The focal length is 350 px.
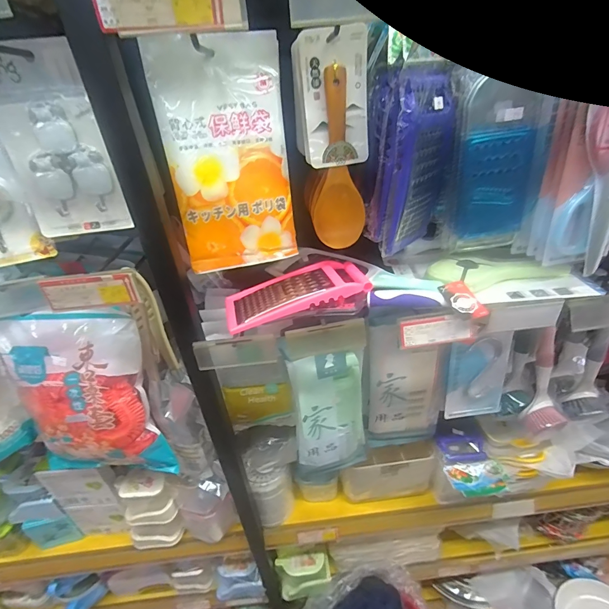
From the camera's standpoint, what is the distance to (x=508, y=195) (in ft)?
1.54

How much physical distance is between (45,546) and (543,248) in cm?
113.6

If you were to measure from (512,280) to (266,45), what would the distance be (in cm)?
44.0

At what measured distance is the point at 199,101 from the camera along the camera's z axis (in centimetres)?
40.1

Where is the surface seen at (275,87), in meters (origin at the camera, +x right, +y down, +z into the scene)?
(-0.035, -0.260, 0.421)

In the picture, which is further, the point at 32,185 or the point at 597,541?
the point at 597,541

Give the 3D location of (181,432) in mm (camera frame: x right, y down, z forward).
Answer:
(-202, 211, 579)

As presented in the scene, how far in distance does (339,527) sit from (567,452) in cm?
51.2

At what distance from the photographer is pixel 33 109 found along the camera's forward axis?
0.37 meters

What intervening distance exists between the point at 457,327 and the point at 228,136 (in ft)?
1.21

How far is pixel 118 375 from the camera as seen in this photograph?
494mm

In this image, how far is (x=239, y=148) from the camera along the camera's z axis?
431mm

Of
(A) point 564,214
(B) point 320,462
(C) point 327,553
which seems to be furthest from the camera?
(C) point 327,553

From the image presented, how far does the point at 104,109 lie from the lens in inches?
12.72

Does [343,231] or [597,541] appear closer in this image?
[343,231]

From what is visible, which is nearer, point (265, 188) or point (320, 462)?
point (265, 188)

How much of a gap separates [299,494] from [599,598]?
0.96 meters

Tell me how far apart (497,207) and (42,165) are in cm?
55.9

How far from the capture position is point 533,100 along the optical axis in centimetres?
41.7

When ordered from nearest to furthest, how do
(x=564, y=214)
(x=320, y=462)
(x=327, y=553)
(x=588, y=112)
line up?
(x=588, y=112), (x=564, y=214), (x=320, y=462), (x=327, y=553)

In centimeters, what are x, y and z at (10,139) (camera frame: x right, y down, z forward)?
(-32.4, -18.2, 38.7)

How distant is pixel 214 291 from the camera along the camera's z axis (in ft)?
2.09

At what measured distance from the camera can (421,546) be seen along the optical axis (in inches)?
35.91
